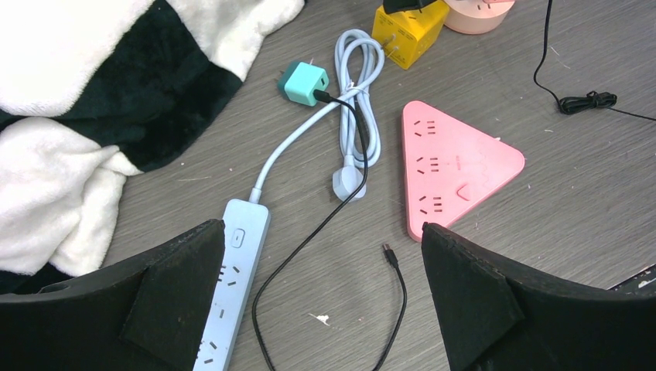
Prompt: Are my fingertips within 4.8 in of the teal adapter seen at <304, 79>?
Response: No.

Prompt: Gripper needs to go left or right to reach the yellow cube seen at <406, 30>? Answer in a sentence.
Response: With the gripper as reference, the yellow cube seen at <406, 30> sits to the right.

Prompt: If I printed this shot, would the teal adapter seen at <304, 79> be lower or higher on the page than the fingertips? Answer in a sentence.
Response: The teal adapter seen at <304, 79> is higher in the shot.

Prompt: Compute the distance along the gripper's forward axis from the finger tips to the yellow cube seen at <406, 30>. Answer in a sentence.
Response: Along where the gripper points, the separation between its tips and the yellow cube seen at <406, 30> is 0.276 m.

